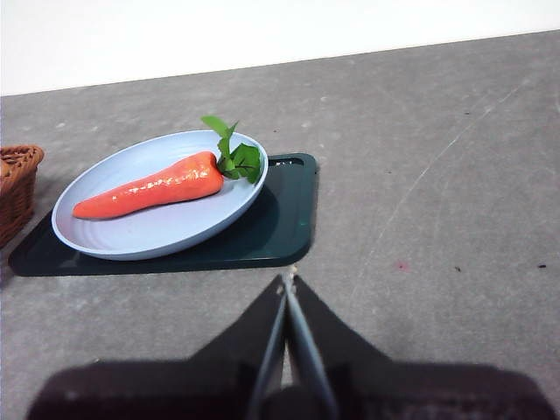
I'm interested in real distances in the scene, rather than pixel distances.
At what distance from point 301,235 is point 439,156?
0.560 feet

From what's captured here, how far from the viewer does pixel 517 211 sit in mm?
304

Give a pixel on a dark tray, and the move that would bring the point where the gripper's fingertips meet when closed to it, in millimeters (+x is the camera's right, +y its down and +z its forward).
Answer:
(280, 220), offset (-7, -20, 214)

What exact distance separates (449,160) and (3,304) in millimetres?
403

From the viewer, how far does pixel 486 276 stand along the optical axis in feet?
0.852

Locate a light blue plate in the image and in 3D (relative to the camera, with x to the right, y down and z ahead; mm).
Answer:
(153, 229), at (-117, 18, 347)

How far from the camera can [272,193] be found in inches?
14.59

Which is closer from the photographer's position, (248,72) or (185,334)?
(185,334)

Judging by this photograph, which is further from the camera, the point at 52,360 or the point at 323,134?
the point at 323,134

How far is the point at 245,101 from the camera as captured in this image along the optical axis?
0.592 meters

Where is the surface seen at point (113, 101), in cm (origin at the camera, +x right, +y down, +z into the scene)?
(-30.3, -18.9, 69.3)

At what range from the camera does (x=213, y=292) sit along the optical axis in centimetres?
28.8

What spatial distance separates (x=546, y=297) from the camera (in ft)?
0.786

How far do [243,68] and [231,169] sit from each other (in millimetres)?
434

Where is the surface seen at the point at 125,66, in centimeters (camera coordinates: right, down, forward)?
(-30.9, -27.4, 76.0)

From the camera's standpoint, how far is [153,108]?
2.056 feet

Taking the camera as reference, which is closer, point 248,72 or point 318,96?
point 318,96

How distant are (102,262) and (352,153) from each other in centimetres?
26.0

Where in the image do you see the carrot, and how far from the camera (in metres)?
(150, 185), 0.356 metres

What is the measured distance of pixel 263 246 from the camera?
1.026ft
